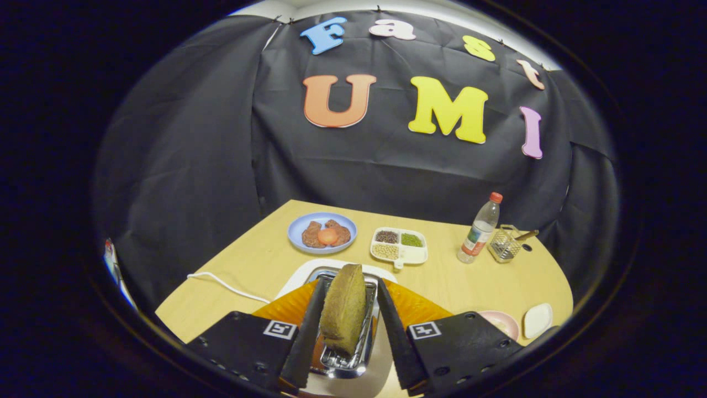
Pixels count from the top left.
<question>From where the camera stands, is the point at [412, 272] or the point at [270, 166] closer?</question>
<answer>point at [412, 272]</answer>
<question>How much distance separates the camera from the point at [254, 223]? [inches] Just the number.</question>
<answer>31.3</answer>
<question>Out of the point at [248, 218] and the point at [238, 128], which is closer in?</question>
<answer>point at [238, 128]</answer>
